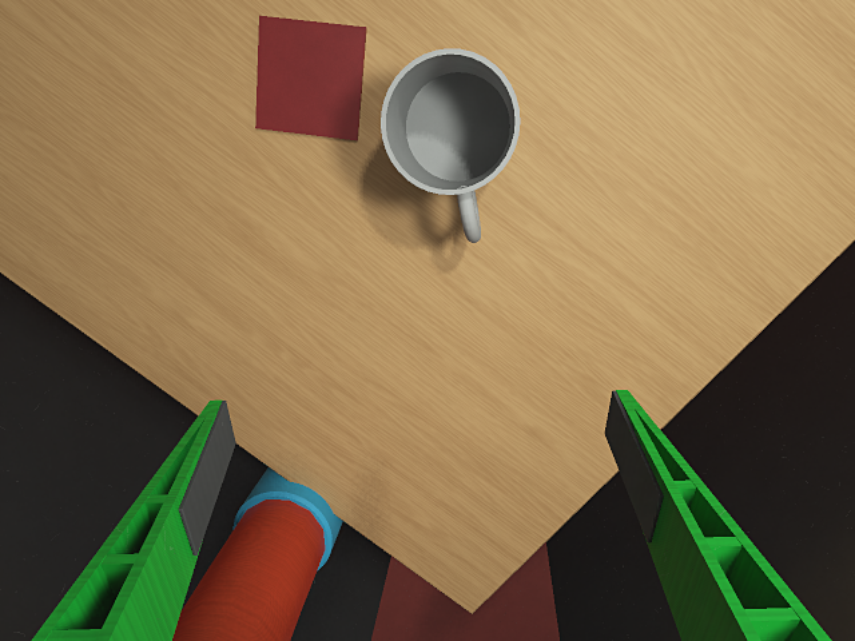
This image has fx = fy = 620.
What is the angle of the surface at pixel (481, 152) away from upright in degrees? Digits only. 90
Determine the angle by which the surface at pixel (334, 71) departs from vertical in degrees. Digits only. 90
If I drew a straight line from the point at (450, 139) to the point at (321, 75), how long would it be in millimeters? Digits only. 105
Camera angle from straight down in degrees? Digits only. 17
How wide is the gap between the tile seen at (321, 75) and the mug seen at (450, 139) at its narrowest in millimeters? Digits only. 32
